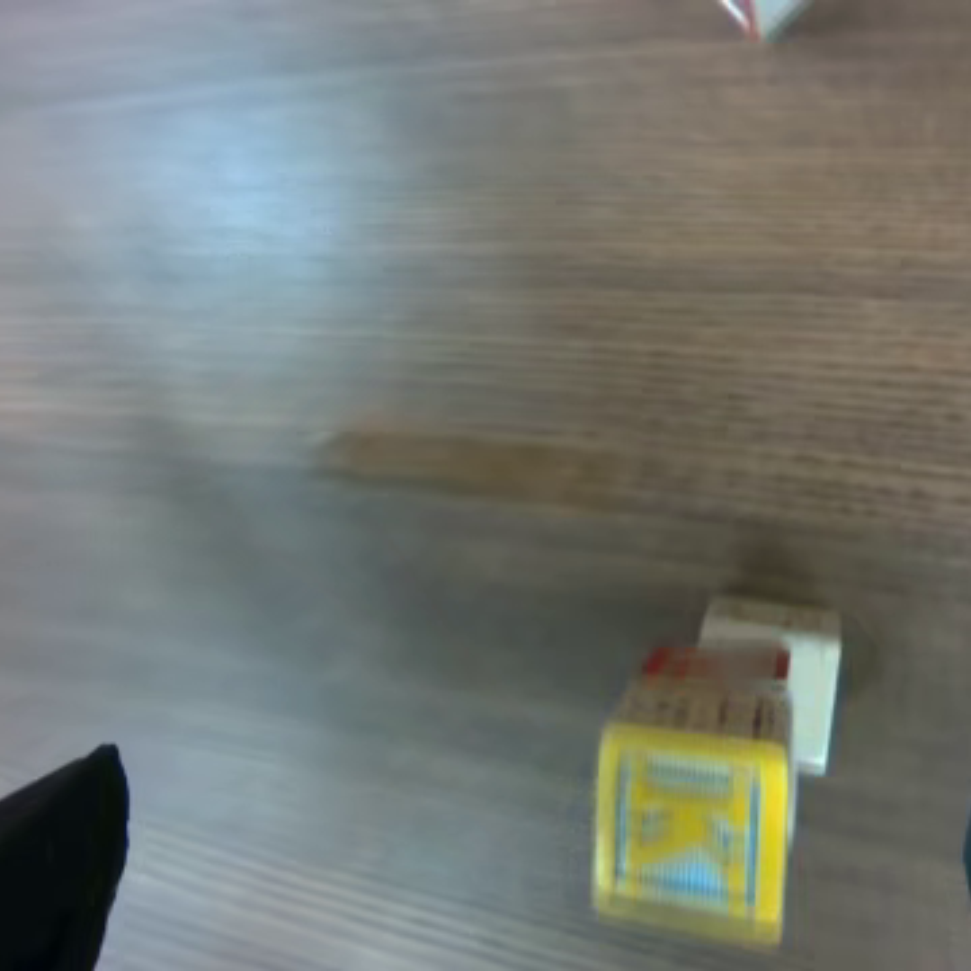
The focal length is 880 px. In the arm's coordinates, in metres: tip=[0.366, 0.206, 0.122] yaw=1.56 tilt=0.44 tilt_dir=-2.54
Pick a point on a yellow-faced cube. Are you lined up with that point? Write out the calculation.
Yellow-faced cube: pixel (697, 772)
Where the gripper would land: (687, 585)
Offset right in the picture ~ 0.011 m
Offset up in the picture ~ -0.013 m
Picture right, in the arm's axes = (cos(yaw), sin(yaw)) = (cos(1.56), sin(1.56)) = (0.011, 1.000)
Picture up, in the arm's axes = (-sin(yaw), cos(yaw)) = (-1.000, 0.011)
Move = offset right * picture right + offset up * picture up = 0.011 * (0.011, 1.000) + (-0.013) * (-1.000, 0.011) = (0.013, 0.011) m
Target = tip + move = (0.366, 0.206) + (0.013, 0.011) = (0.379, 0.217) m
Distance to move = sqrt(0.013**2 + 0.011**2) = 0.017 m
Lined up (within 0.02 m)? 0.017 < 0.02, so yes
